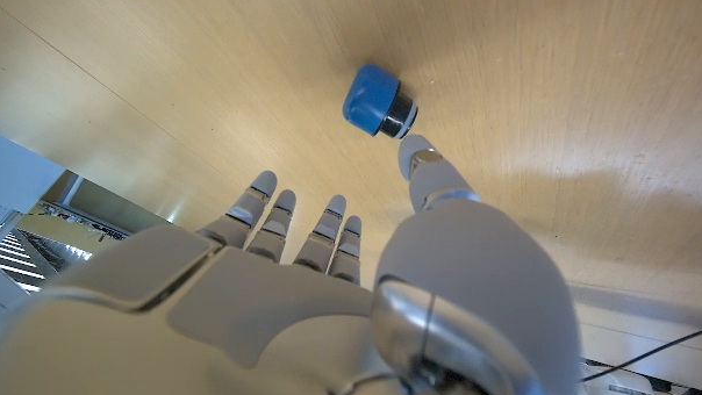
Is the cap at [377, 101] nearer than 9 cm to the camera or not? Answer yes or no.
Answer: no
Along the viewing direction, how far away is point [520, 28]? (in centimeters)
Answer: 15.5 cm
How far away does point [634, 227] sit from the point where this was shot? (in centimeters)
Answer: 26.5 cm
